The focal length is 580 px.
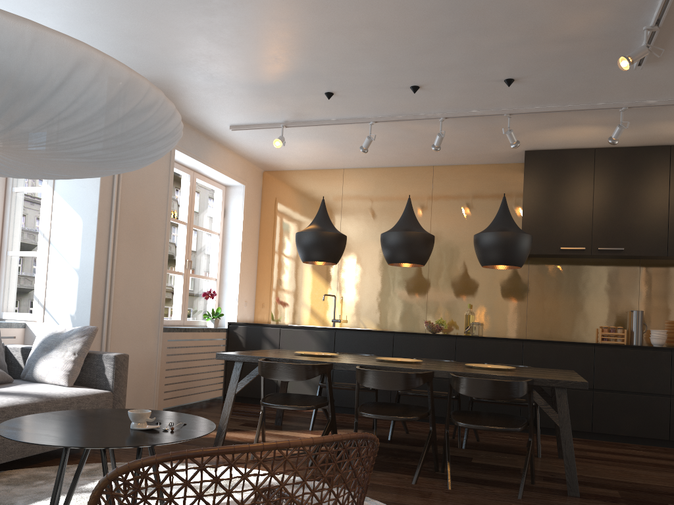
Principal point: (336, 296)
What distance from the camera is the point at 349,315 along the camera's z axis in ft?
22.4

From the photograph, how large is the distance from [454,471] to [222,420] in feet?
5.46

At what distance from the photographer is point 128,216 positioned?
488 cm

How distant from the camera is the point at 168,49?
4068 millimetres

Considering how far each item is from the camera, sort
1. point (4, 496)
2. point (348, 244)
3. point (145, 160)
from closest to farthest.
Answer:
point (145, 160) → point (4, 496) → point (348, 244)

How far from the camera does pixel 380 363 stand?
159 inches

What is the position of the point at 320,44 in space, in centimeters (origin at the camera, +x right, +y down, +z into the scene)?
(-11, -168, 387)

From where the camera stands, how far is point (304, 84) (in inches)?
179

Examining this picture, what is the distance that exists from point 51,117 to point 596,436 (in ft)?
17.0

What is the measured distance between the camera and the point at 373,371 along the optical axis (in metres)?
3.58

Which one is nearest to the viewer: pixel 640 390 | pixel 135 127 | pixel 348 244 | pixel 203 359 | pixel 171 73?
pixel 135 127

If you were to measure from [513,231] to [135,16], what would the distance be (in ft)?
9.25

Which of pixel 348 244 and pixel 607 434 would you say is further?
pixel 348 244

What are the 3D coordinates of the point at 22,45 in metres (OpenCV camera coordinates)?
(-0.77, -0.61, 1.41)

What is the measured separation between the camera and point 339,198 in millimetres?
6953

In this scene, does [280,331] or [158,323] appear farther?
[280,331]

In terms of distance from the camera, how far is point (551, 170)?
577 centimetres

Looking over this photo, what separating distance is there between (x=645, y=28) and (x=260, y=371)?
3.11 meters

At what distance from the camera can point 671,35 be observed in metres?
3.52

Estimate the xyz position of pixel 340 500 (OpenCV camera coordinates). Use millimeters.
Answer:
(19, 1085, 3096)

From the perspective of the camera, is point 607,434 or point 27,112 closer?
point 27,112

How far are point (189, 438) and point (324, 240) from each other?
2458 millimetres

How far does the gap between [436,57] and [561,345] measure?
2924 millimetres
